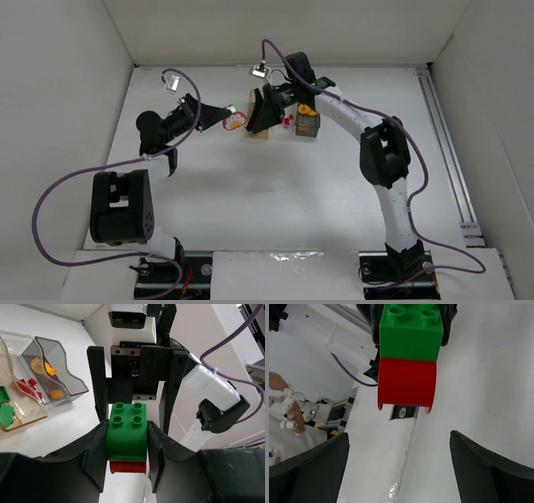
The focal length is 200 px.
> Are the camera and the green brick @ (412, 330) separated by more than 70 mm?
yes
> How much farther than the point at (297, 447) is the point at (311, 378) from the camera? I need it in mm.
517 mm
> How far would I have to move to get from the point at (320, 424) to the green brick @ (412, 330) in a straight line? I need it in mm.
1142 mm
